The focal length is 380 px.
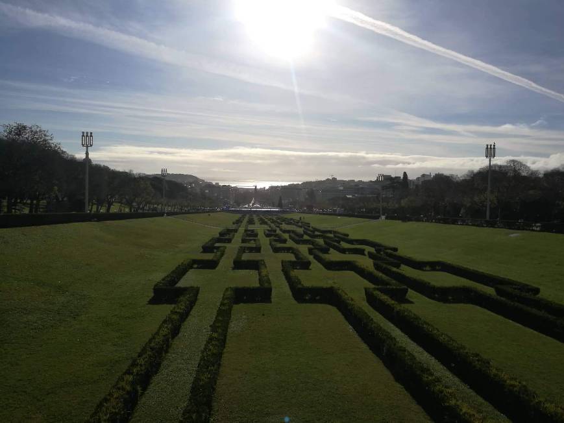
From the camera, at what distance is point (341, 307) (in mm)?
16887

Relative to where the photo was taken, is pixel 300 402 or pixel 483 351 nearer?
pixel 300 402

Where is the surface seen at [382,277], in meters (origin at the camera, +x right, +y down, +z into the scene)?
(5.77, 3.82, 21.84)

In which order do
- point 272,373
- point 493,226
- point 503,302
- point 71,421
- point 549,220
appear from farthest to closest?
point 549,220
point 493,226
point 503,302
point 272,373
point 71,421

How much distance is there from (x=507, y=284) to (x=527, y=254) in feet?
35.0

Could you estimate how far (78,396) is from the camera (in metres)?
9.26

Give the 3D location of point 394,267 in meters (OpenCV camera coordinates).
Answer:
(8.17, 4.09, 27.69)

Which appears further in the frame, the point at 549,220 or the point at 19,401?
the point at 549,220

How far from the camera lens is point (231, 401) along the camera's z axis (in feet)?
29.7

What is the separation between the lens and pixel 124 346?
1224cm

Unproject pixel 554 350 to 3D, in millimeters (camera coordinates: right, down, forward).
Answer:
(9154, 4678, 12772)

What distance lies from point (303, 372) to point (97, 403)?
5.22m

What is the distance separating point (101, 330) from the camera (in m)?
13.7

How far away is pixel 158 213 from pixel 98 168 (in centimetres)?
1654

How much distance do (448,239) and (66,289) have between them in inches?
1420

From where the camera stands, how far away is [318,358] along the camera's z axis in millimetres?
11568

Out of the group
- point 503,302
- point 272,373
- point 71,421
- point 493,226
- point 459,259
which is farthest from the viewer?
point 493,226

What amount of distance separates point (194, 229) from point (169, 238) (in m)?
15.5

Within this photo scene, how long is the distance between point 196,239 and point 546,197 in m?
54.0

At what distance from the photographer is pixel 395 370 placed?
10.5 meters

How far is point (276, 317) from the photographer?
1570 centimetres

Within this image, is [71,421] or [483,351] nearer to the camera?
[71,421]

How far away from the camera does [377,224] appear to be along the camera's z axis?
210 feet
